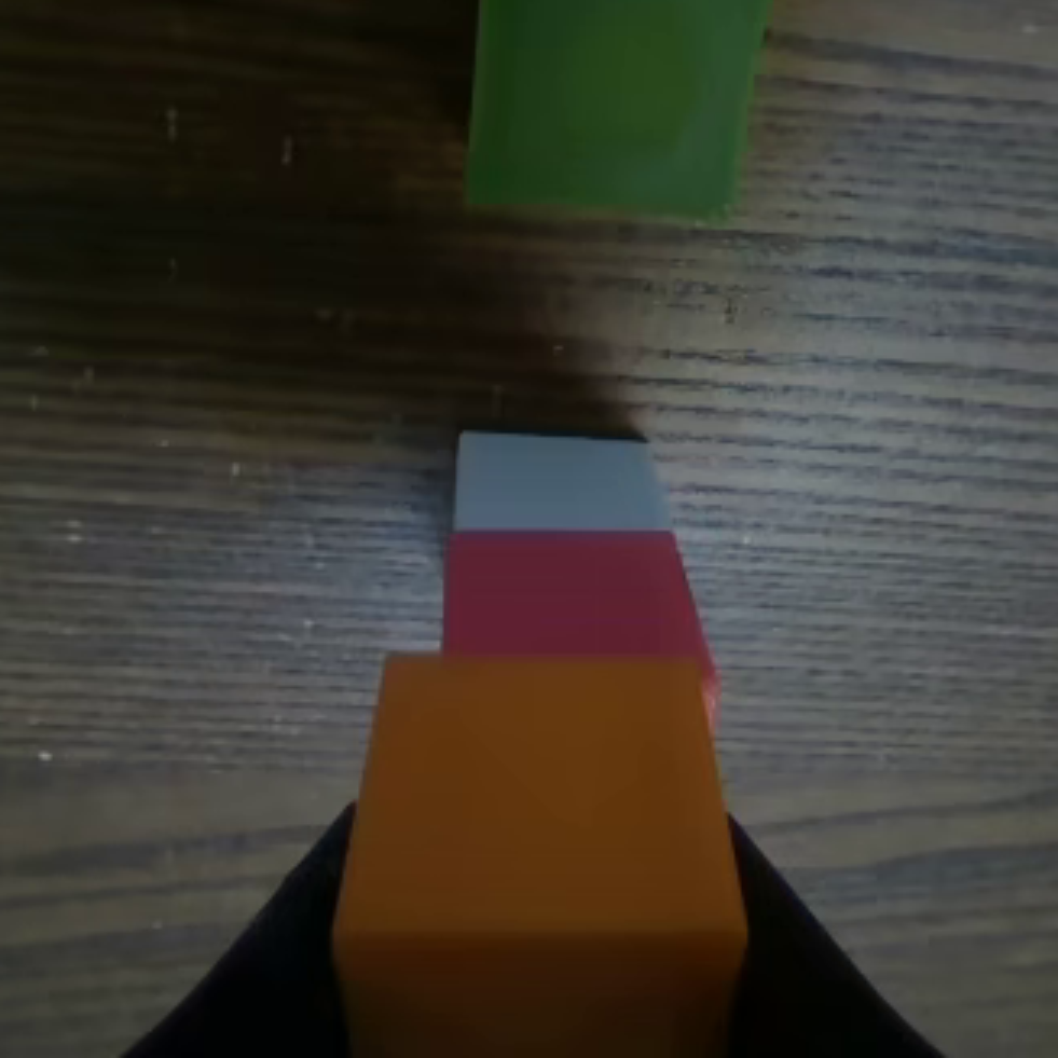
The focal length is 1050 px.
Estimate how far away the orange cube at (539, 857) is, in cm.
7.1
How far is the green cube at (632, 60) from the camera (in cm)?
9.2
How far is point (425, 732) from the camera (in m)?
0.08
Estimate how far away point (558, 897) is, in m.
0.07
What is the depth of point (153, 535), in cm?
14.4
